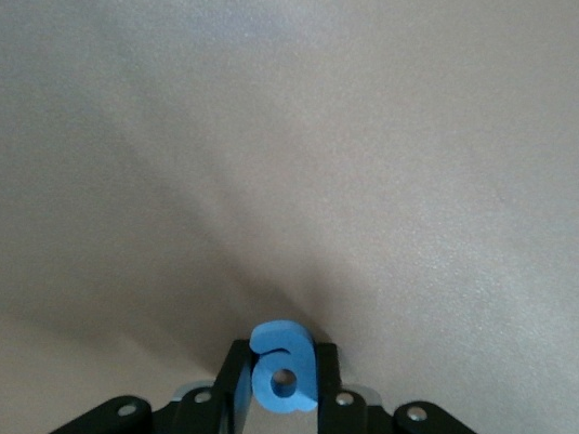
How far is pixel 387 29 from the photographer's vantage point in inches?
5.41

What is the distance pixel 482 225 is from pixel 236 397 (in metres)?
0.102

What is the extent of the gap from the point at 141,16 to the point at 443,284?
138mm

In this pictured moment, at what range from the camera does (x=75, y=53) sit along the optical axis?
0.140 m

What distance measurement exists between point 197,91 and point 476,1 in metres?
0.097

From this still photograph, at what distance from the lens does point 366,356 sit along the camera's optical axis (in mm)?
156

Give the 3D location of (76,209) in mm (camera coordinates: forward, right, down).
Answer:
(149, -74, -3)

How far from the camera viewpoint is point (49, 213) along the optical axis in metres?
0.149

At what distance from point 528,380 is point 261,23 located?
16.4 cm

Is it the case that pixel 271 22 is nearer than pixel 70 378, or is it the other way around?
pixel 271 22

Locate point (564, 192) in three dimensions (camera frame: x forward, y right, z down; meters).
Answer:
(0.145, 0.099, -0.009)

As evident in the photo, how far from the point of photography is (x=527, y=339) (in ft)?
0.506

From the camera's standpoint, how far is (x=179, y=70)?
0.141 m

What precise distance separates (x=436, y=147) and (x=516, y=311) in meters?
0.069

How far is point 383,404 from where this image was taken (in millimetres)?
159

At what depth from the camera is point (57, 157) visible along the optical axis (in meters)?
0.146

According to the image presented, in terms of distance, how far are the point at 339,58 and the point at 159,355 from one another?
124 millimetres

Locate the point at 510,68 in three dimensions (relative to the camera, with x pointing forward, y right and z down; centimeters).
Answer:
(13.9, 7.5, -5.0)

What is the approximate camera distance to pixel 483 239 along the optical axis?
148 mm
